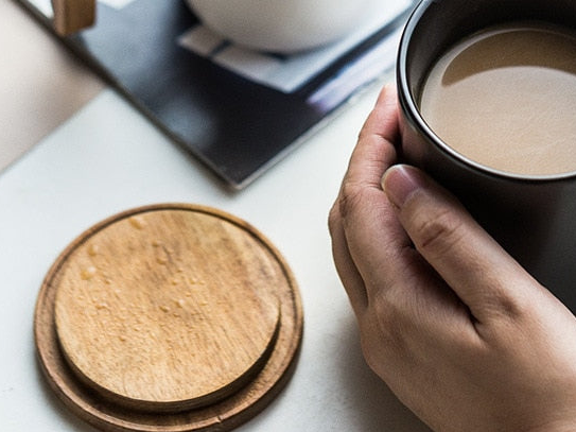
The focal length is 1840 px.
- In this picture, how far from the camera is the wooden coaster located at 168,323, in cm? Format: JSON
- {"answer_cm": 58.9}
